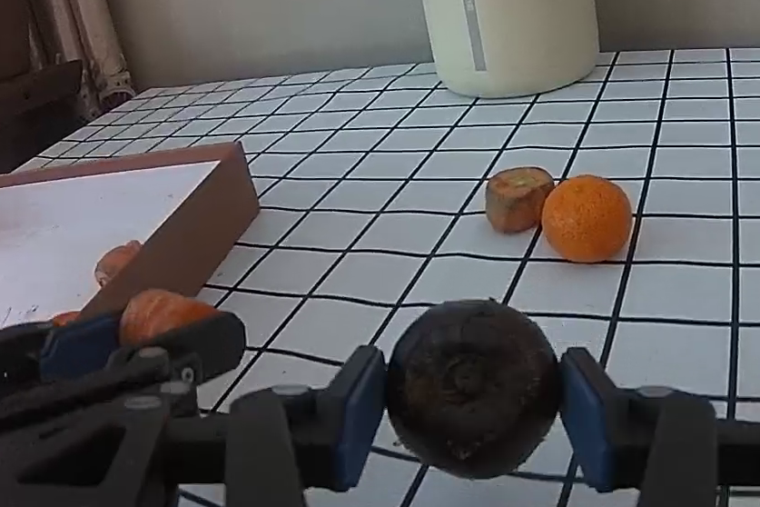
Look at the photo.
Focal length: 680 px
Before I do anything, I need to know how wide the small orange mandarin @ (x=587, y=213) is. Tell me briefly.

About 3.8 centimeters across.

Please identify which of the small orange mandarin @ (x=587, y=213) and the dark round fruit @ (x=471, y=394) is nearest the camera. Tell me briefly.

The dark round fruit, by the look of it.

